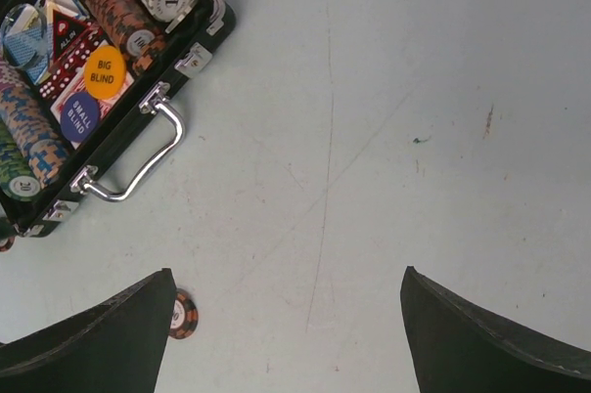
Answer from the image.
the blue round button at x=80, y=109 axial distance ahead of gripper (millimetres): 255
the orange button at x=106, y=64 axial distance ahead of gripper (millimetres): 278
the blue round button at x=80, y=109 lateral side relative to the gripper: left
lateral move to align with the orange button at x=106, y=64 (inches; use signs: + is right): -6
